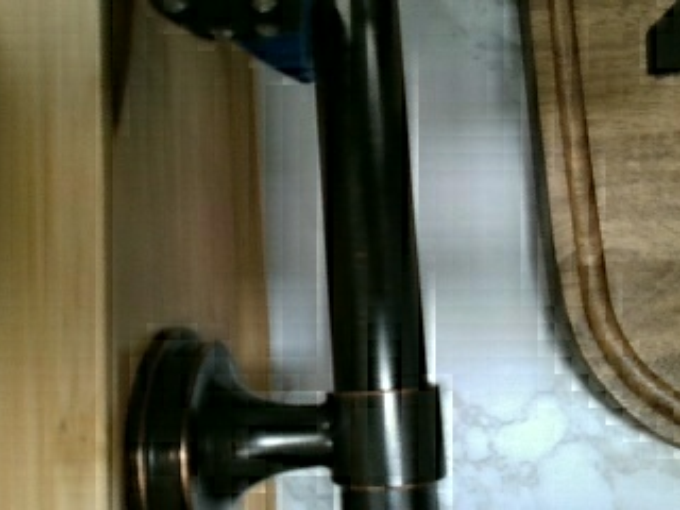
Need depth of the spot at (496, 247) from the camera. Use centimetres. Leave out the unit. 23.1
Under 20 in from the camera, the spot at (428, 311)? Yes
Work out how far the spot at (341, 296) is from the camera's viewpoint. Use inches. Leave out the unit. 5.6
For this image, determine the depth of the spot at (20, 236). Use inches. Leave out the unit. 4.2
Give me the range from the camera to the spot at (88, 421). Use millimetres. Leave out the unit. 103
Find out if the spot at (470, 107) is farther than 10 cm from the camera Yes
